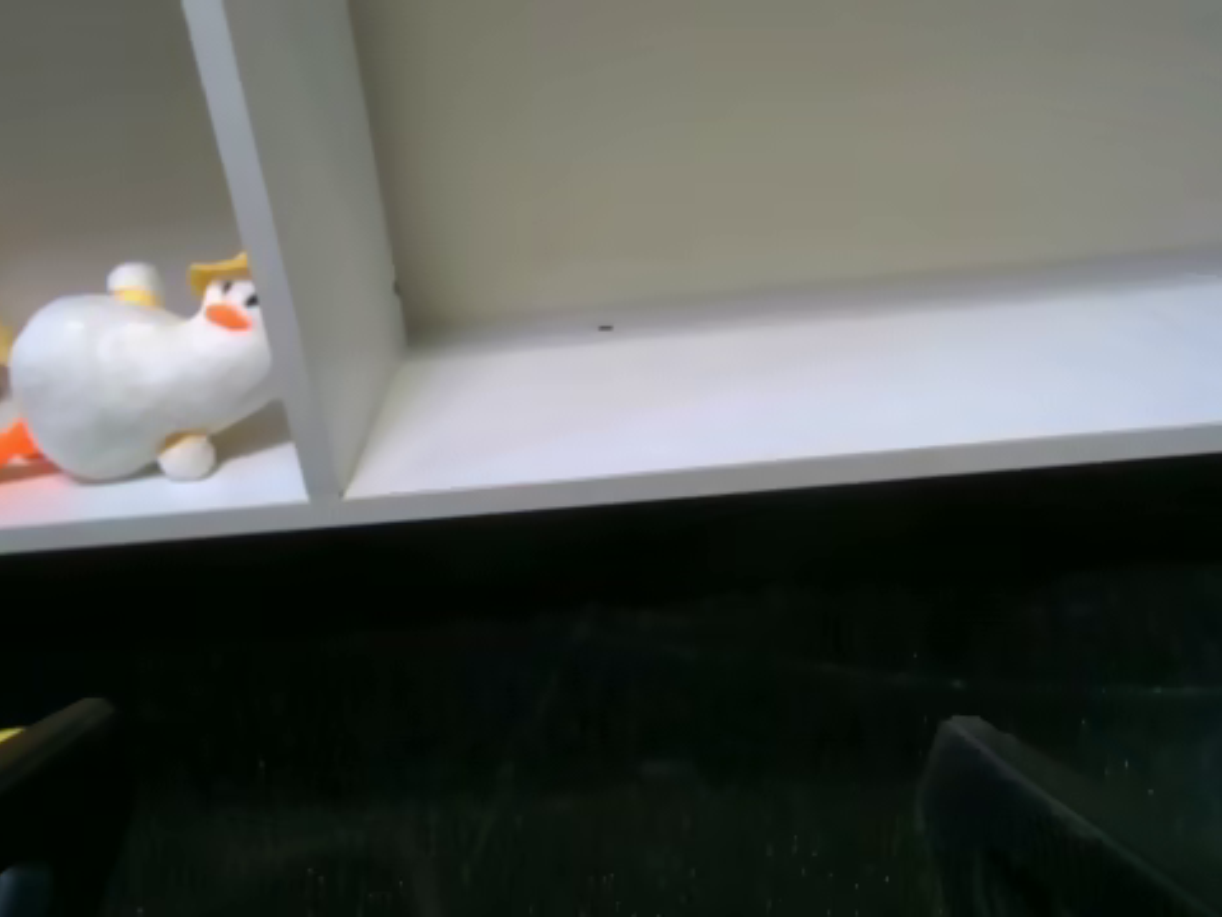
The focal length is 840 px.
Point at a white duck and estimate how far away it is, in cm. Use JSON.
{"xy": [138, 380], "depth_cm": 31.8}
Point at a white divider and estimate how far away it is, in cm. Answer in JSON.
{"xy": [273, 47], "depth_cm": 27.9}
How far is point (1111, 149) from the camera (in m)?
0.420
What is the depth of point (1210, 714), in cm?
29.0
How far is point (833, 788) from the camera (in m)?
0.281
